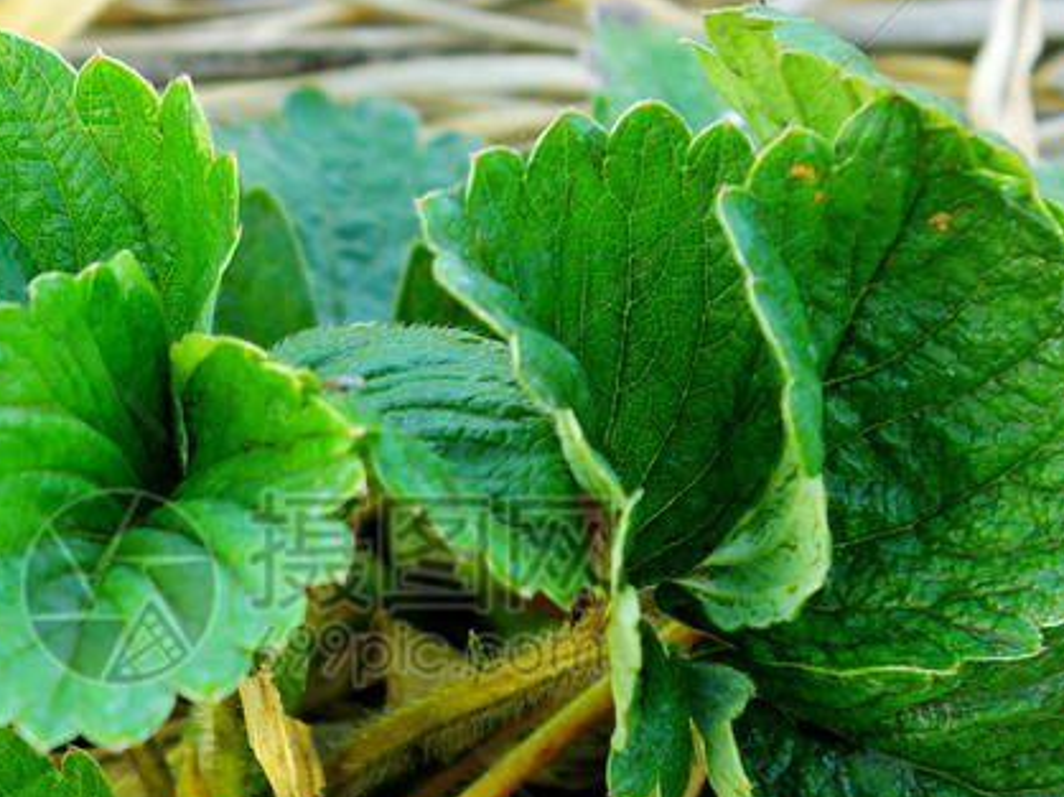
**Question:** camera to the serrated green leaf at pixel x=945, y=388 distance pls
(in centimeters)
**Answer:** ~30 cm

